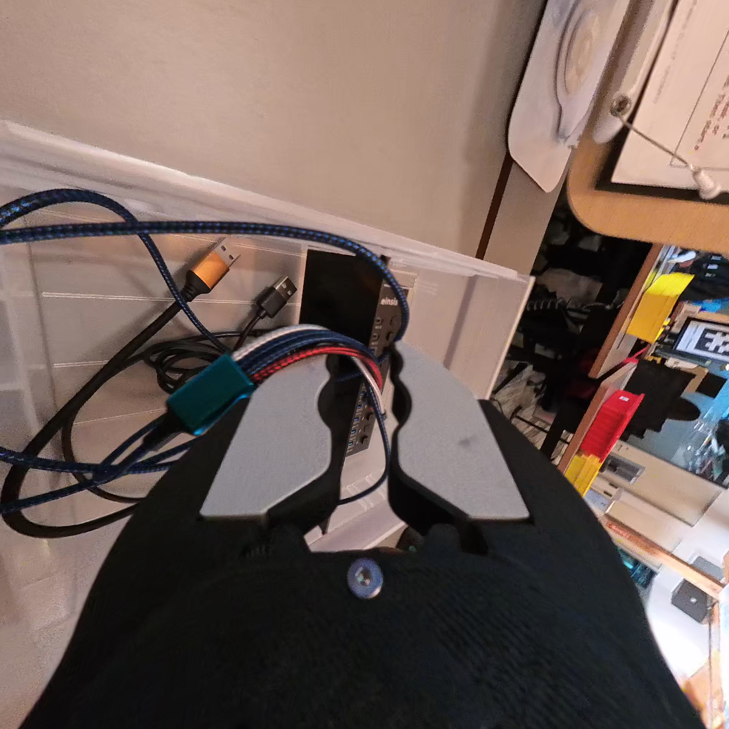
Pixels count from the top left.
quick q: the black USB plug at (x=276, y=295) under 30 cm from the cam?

Yes

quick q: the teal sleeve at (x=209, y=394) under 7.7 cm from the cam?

No

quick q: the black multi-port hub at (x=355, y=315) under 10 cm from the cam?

No

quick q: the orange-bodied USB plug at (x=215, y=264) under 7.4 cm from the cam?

No

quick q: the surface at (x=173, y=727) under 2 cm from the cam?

No

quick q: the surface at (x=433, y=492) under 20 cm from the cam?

Yes

